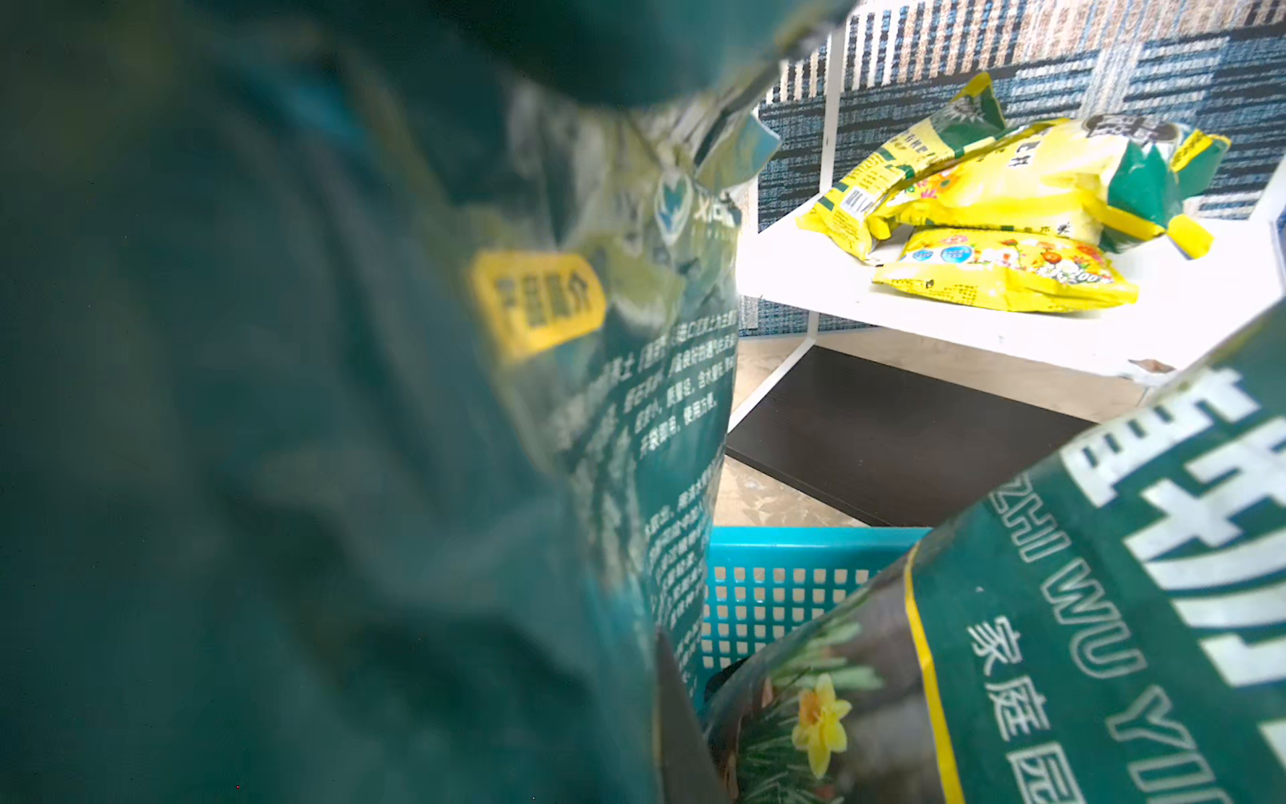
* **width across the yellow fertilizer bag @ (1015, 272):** 4.2 centimeters.
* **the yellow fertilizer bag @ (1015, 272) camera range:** 23.9 centimeters.
